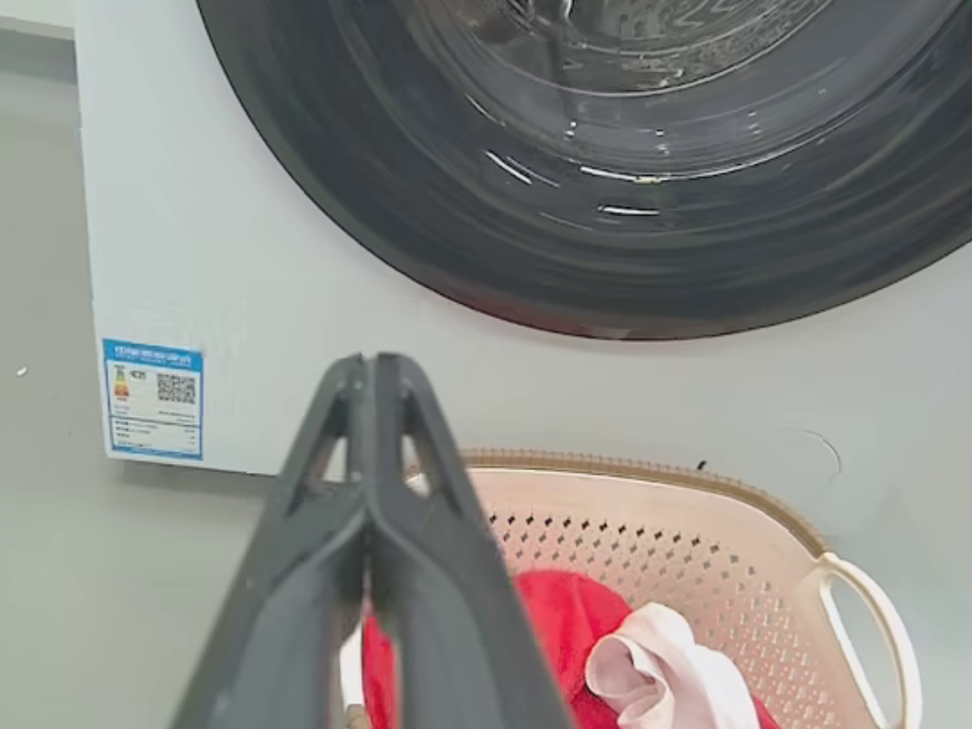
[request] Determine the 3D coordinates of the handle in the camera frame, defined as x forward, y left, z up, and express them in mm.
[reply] (511, -279, -124)
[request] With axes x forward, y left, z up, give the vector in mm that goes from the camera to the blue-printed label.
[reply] (607, 147, -12)
